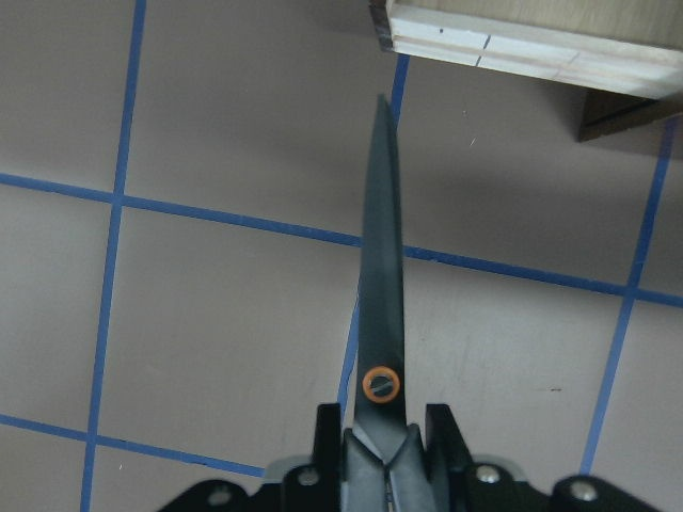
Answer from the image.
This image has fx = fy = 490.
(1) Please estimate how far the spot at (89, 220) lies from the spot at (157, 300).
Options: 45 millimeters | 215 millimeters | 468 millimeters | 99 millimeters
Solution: 99 millimeters
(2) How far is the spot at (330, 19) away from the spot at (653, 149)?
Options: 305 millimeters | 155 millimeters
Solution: 305 millimeters
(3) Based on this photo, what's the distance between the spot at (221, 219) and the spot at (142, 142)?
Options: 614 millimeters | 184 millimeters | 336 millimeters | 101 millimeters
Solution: 101 millimeters
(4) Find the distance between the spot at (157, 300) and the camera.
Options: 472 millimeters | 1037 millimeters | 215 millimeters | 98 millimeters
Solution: 472 millimeters
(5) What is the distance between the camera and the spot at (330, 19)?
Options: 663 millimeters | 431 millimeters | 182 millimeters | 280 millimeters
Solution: 431 millimeters
